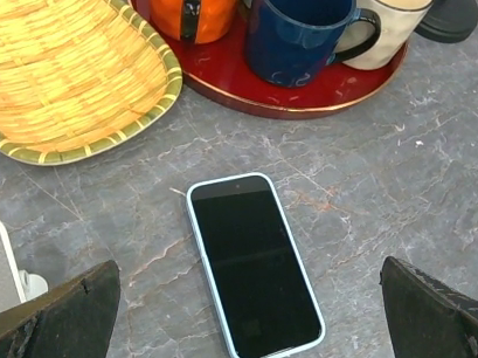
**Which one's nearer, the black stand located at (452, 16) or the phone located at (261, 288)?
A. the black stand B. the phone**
B. the phone

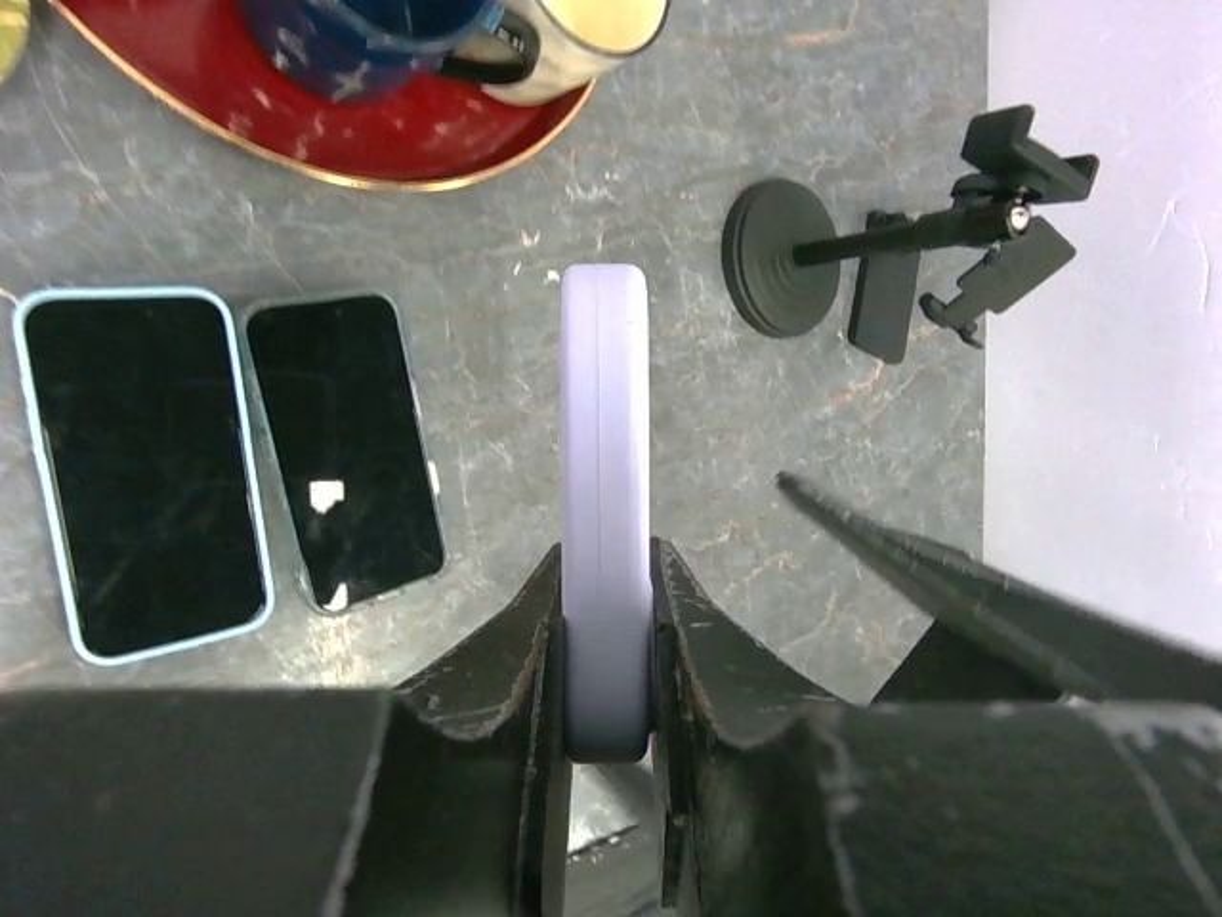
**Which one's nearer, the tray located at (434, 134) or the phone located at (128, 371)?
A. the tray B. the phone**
B. the phone

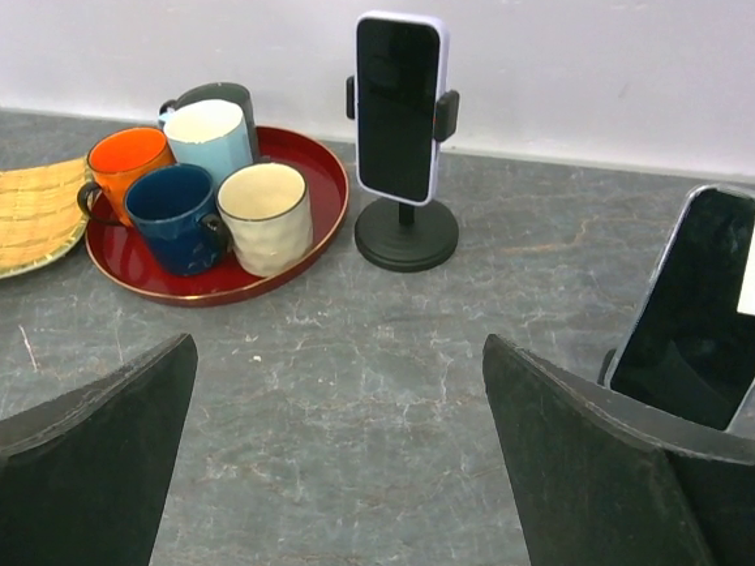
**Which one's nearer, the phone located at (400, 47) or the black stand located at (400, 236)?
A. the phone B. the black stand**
A. the phone

